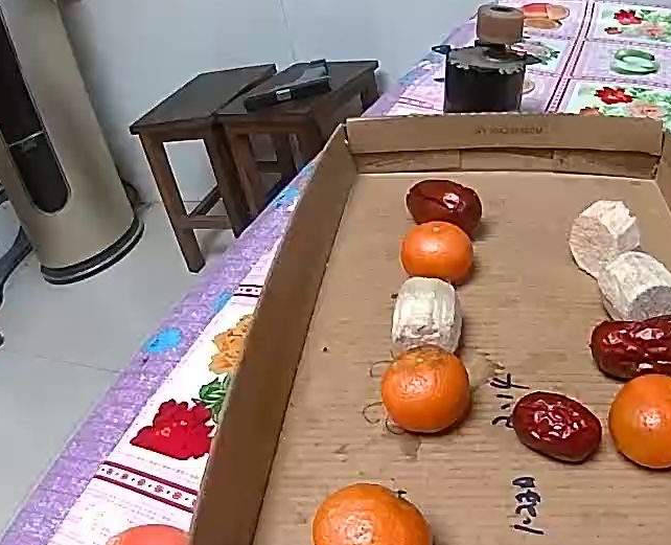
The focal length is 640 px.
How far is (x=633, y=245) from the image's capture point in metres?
0.288

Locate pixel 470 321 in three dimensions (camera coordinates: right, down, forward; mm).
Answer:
(60, 21, 282)

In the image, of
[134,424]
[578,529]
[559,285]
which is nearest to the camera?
[578,529]

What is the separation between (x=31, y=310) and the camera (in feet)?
6.273

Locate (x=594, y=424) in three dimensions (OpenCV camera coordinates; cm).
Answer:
(8.9, 5.1, 20.6)

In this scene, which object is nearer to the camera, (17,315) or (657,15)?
(657,15)

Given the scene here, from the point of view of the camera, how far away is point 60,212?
1.895 meters

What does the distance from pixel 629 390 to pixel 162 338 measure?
0.743 feet

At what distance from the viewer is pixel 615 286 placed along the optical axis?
0.827ft

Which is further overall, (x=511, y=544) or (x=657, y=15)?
(x=657, y=15)

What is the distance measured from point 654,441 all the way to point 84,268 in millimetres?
2030

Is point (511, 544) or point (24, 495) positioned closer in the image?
point (511, 544)

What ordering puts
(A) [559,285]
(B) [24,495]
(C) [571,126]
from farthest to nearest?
(B) [24,495] → (C) [571,126] → (A) [559,285]

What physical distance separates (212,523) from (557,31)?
65.2 cm

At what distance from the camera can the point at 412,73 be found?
0.584 meters

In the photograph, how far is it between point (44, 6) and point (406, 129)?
175.1 centimetres

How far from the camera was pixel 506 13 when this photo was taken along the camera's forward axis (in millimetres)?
421

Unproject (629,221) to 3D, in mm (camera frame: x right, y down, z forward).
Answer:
(139, -29, 286)

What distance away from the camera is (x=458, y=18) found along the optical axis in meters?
1.495

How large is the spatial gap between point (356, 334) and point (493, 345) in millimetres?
62

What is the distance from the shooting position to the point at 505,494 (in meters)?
0.206

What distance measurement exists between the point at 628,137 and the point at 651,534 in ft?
0.859

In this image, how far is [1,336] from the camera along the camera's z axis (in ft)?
6.021
